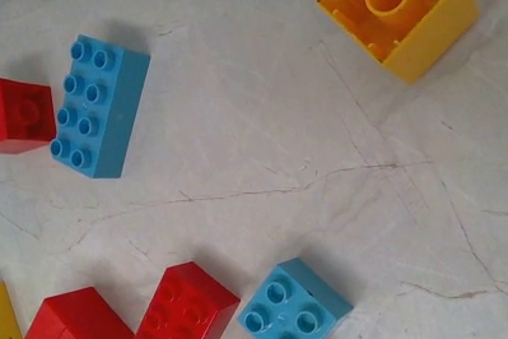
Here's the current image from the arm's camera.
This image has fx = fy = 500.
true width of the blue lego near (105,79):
4 cm
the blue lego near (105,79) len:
6 cm
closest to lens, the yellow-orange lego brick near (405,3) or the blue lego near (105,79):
the yellow-orange lego brick
